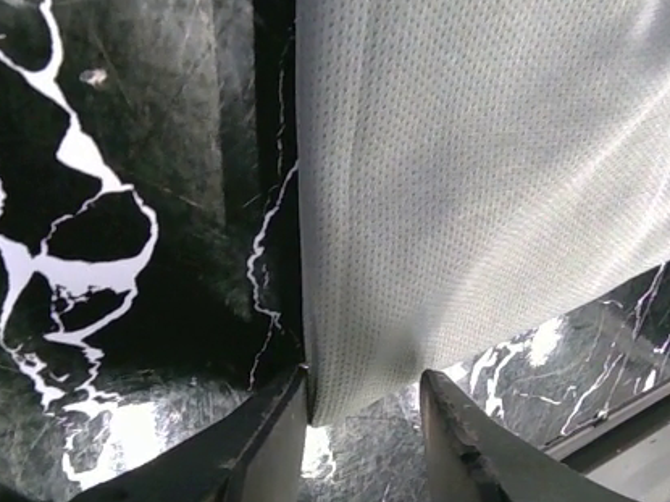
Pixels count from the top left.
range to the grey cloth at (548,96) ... 126 millimetres
